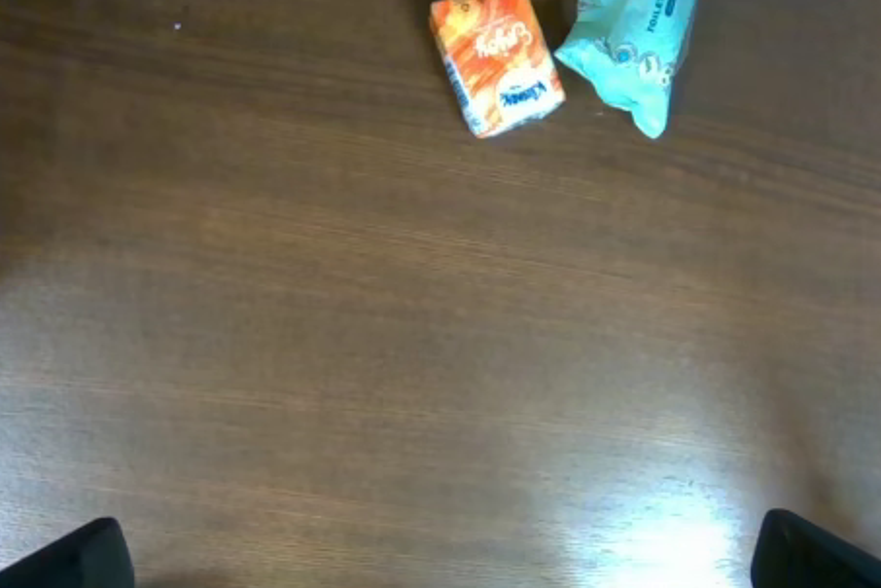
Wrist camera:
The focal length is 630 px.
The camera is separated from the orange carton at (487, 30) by 0.34m.
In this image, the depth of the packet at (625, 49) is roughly 0.34m.
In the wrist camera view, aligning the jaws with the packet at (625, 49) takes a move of 0.10m right and 0.06m up.
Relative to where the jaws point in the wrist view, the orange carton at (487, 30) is 0.07m up.
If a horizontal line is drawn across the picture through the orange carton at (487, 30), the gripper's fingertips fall below it.
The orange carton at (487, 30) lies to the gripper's right.
